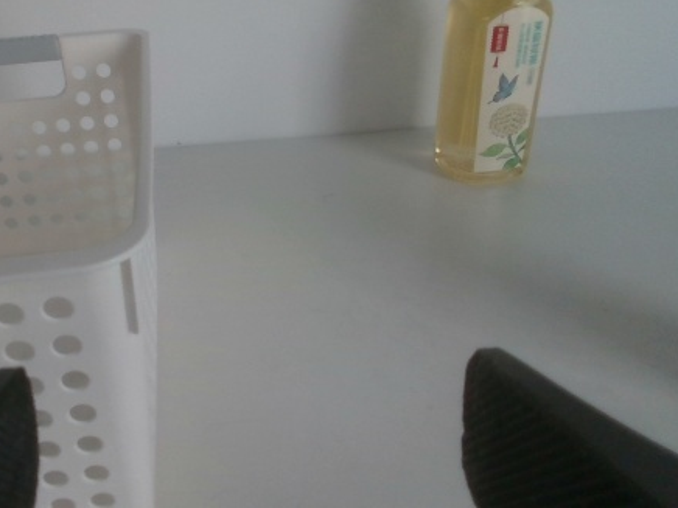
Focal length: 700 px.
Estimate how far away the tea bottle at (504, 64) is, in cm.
46.7
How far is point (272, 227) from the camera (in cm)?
49.7
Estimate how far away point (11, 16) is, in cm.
55.6
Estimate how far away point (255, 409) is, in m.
0.34
